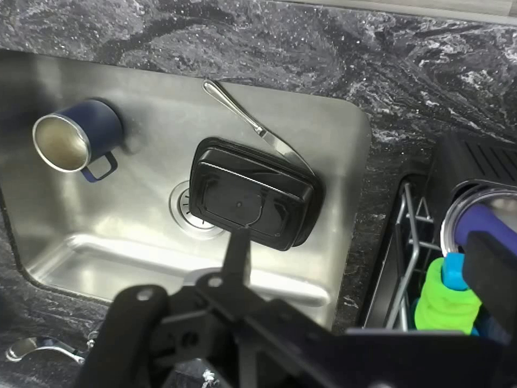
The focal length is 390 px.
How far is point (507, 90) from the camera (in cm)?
38.0
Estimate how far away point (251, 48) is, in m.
0.422
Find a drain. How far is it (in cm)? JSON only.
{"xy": [199, 228], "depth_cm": 72.9}
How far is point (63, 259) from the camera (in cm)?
76.1
